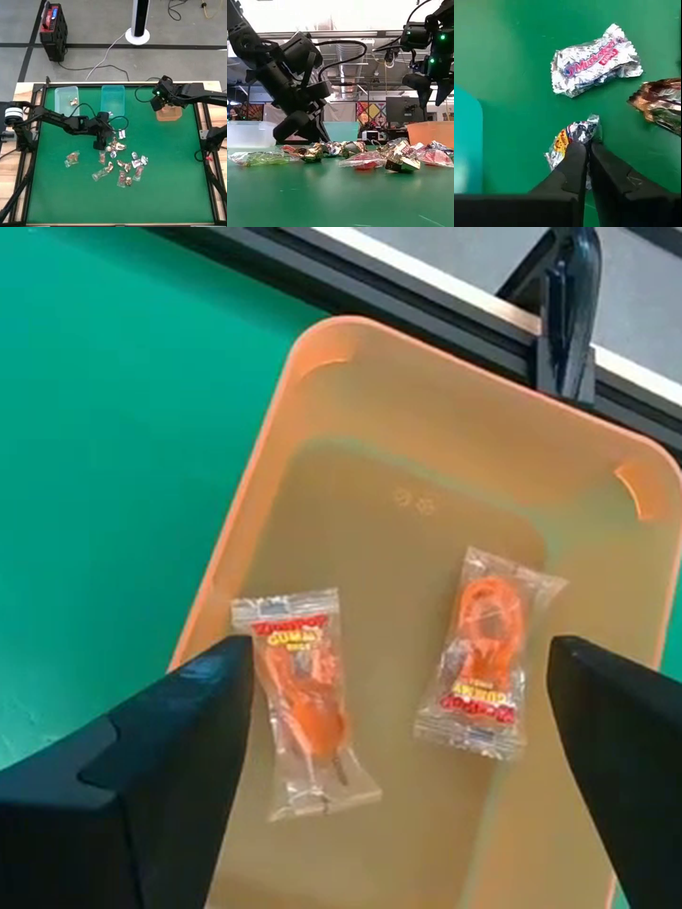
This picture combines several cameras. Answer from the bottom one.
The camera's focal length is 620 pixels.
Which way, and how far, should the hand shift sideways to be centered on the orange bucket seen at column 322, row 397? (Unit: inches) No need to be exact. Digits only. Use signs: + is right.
-1
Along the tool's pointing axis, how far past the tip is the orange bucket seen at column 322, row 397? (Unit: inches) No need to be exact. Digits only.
5
